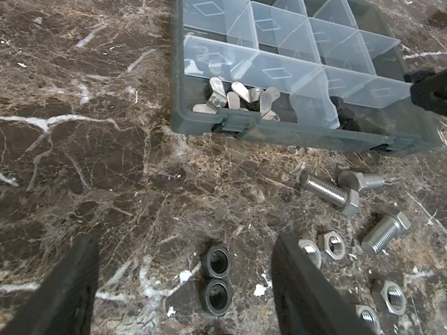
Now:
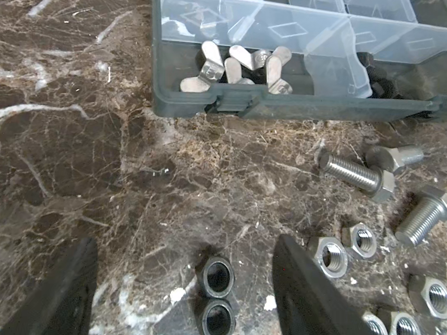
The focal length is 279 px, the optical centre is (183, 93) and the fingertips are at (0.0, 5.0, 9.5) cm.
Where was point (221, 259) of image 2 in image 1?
[222, 249]
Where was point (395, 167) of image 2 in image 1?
[360, 187]
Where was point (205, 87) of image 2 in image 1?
[213, 112]
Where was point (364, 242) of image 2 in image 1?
[336, 247]
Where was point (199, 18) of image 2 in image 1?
[208, 59]
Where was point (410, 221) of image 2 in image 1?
[373, 233]
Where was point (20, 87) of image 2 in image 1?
[68, 101]
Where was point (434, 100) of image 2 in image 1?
[389, 135]
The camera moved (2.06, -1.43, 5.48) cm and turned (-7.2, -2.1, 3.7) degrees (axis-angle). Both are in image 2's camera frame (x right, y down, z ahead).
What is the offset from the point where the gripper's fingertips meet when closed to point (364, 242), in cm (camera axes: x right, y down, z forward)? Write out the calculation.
In image 1: (336, 247)
Lens distortion: small
Without the rotation = (336, 247) rotated by (7.2, 2.1, -3.7) degrees = (349, 197)
Shift in y = 197 − 242 = -45 px
Pixels from centre = 197 − 93 = 104 px
Depth = (focal length × move down − pixels from centre × move ahead) ÷ shift = (279 × (-1.43) − 104 × 5.48) ÷ (-45) = (-398.97 − 569.92) ÷ (-45) = -968.89 ÷ (-45) = 21.5 cm
Right of the camera ≈ 14.1 cm
Down from the camera ≈ 10.8 cm
From the fingertips = (right, down, depth) − fingertips = (14.1, 10.8, 21.5) − (0.0, 5.0, 9.5) = (14.1, 5.8, 12.0) cm
Is that point where the fingertips would close? no
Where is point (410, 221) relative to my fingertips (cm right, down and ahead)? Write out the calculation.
In image 1: (373, 233)
Lens distortion: small
Without the rotation = (373, 233) rotated by (7.2, 2.1, -3.7) degrees = (386, 182)
Shift in y = 182 − 221 = -39 px
Pixels from centre = 182 − 93 = 89 px
Depth = (focal length × move down − pixels from centre × move ahead) ÷ shift = (279 × (-1.43) − 89 × 5.48) ÷ (-39) = (-398.97 − 487.72) ÷ (-39) = -886.69 ÷ (-39) = 22.7 cm
Right of the camera ≈ 18.6 cm
Down from the camera ≈ 9.8 cm
From the fingertips = (right, down, depth) − fingertips = (18.6, 9.8, 22.7) − (0.0, 5.0, 9.5) = (18.6, 4.8, 13.2) cm
Is that point where the fingertips would close? no
